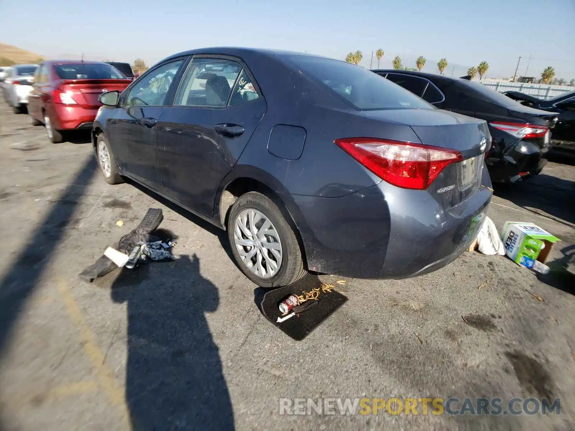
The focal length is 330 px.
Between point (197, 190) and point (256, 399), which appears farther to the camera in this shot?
point (197, 190)

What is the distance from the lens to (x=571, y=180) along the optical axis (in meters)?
6.10

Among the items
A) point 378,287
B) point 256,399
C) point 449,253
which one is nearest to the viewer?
point 256,399

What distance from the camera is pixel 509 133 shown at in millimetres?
4473

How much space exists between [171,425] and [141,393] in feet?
0.85

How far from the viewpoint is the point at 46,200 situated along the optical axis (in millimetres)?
4117

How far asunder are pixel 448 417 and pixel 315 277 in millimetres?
1316

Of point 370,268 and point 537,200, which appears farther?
point 537,200

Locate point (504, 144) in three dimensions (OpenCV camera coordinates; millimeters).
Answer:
(2917, -959, 4484)

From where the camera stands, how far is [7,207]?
3.94 meters

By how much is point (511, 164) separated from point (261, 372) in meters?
4.38

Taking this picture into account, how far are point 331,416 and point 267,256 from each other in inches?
44.0

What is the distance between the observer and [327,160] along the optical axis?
1.95 meters

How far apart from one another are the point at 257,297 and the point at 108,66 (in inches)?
298

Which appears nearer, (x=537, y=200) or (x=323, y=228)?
(x=323, y=228)

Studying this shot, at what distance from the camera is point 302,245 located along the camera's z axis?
228 centimetres

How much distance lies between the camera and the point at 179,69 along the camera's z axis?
10.5ft

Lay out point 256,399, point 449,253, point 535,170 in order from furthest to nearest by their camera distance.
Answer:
point 535,170 → point 449,253 → point 256,399

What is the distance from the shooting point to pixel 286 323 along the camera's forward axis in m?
2.28

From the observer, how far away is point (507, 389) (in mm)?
1893

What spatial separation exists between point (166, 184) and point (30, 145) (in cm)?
593

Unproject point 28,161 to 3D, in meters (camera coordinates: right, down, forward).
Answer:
(-4.59, -0.97, 5.91)

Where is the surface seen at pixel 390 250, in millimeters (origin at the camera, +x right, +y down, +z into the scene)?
(596, 205, 1930)
